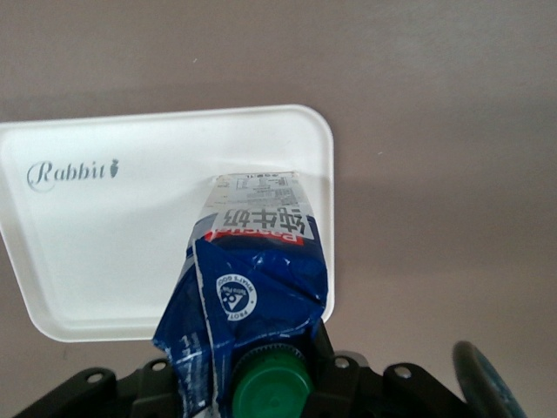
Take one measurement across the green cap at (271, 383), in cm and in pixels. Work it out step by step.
Actual size ≈ 2.5 cm
Endpoints: (236, 383), (312, 383)
Apparent size = 312 − 236 = 76 px
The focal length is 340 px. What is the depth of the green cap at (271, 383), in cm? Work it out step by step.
Depth = focal length × actual size ÷ apparent size = 340 × 2.5 ÷ 76 = 11.2 cm
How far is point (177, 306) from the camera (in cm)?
11.8
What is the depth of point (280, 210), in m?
0.17
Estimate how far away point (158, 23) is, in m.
0.27
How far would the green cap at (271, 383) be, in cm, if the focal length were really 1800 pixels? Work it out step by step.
Depth = focal length × actual size ÷ apparent size = 1800 × 2.5 ÷ 76 = 59.2 cm
